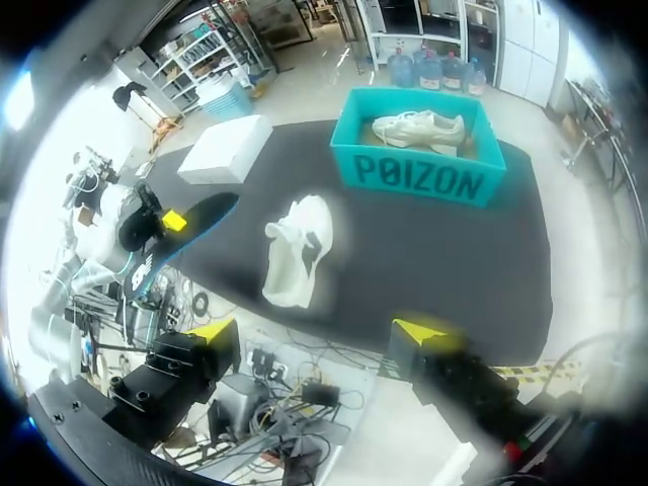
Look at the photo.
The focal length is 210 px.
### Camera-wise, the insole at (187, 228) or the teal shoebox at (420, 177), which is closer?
The insole.

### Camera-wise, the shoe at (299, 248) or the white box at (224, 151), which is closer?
The shoe.

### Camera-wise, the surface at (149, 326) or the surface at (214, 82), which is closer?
The surface at (149, 326).

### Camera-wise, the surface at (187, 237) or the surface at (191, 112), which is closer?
The surface at (187, 237).

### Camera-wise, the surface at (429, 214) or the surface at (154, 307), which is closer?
The surface at (429, 214).

